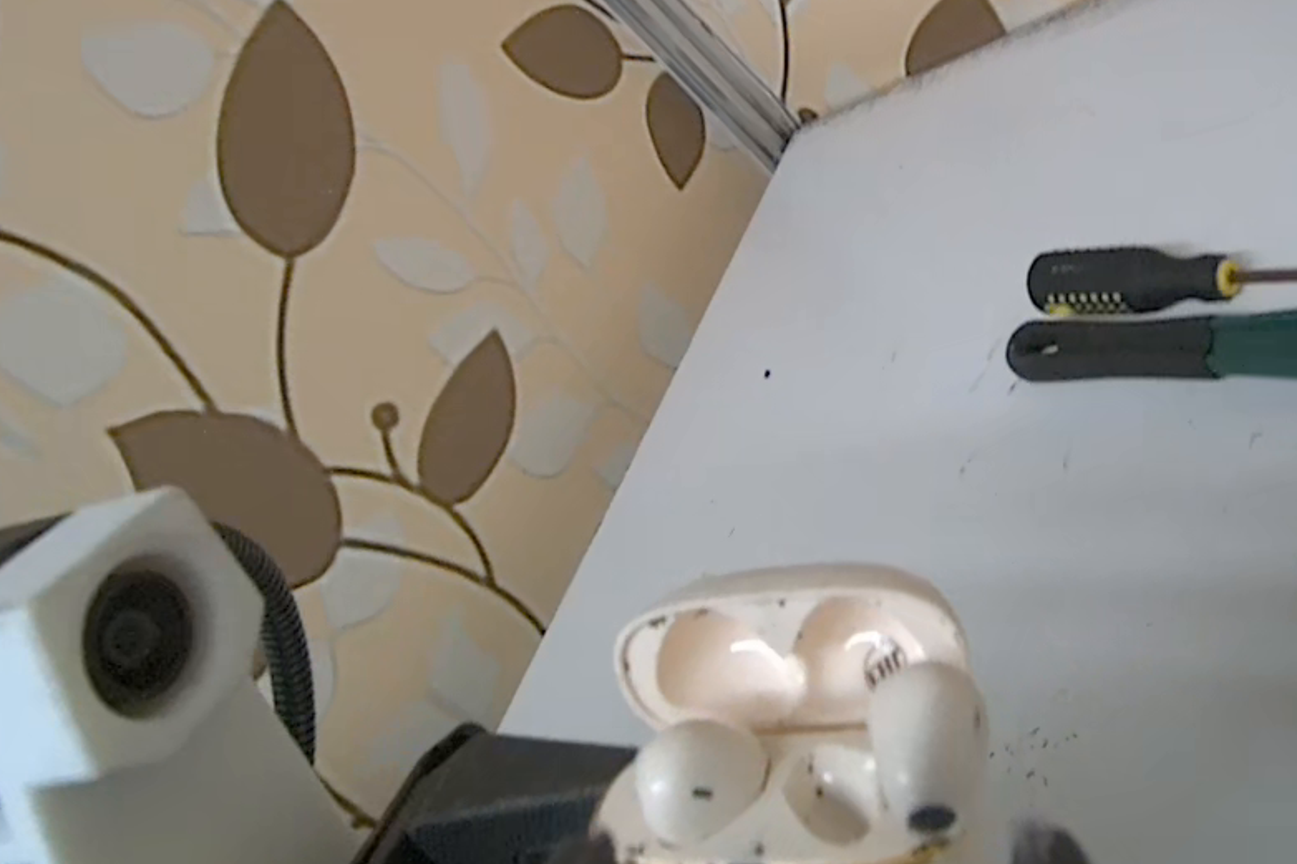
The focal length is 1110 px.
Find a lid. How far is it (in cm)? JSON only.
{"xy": [765, 652], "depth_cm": 16.4}
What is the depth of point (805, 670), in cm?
16.2
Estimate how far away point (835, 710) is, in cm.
16.0
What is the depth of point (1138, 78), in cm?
58.2
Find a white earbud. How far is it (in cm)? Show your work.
Position in the image: (699, 770)
Edges: (642, 815), (754, 735)
Apparent size = √((754 − 642)² + (815 − 735)²) = 138 px
Physical size ≈ 1.7 cm
Distance = focal length × physical size / apparent size = 1110 × 1.7 / 138 = 13.7 cm
